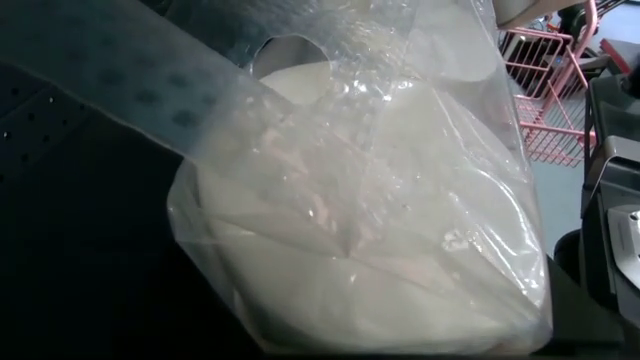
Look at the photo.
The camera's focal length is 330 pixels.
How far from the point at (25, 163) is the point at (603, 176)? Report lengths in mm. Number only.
582
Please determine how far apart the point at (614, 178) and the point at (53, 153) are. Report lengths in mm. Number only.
577
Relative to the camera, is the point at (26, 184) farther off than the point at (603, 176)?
nope
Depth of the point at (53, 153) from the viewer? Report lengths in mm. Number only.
311
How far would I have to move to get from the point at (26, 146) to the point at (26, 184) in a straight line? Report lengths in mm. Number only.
34
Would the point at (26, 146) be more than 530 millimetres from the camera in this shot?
nope
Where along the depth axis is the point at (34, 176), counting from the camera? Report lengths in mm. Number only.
293
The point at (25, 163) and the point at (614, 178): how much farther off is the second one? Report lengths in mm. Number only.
67
